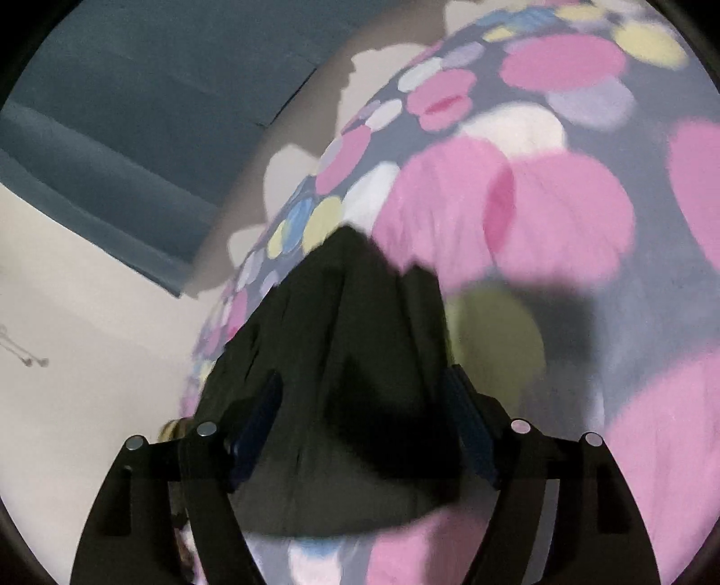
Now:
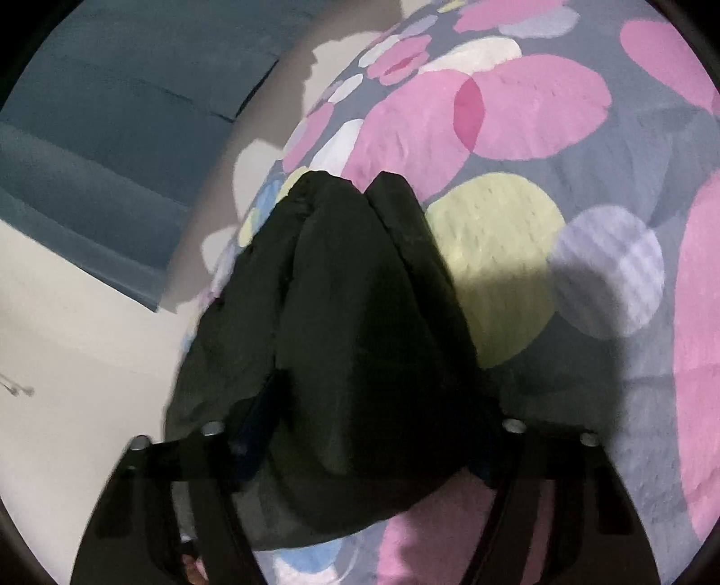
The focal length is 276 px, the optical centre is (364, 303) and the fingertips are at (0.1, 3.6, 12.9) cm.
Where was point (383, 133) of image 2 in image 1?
[418, 203]
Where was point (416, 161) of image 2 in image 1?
[445, 248]
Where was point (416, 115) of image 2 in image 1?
[452, 194]
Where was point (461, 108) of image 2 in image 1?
[496, 206]
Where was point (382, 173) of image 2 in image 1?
[415, 264]
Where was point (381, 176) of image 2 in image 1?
[415, 273]
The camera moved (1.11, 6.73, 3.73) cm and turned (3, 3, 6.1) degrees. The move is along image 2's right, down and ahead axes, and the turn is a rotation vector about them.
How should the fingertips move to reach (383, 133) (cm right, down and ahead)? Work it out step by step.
In image 1: (418, 203)
Lens distortion: too large to triangulate
Depth ≈ 22.6 cm
Right of the camera ≈ 1.8 cm
Down from the camera ≈ -16.1 cm
Offset = (right, down, depth) − fingertips = (1.8, -16.1, 22.6) − (0.1, 3.6, 12.9) = (1.7, -19.7, 9.7) cm
If I closed now, would that point be between the fingertips? no
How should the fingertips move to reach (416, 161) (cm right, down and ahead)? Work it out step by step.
In image 1: (445, 248)
Lens distortion: too large to triangulate
Depth ≈ 18.0 cm
Right of the camera ≈ 3.8 cm
Down from the camera ≈ -10.3 cm
Offset = (right, down, depth) − fingertips = (3.8, -10.3, 18.0) − (0.1, 3.6, 12.9) = (3.7, -13.9, 5.1) cm
If I closed now, would that point be between the fingertips? no
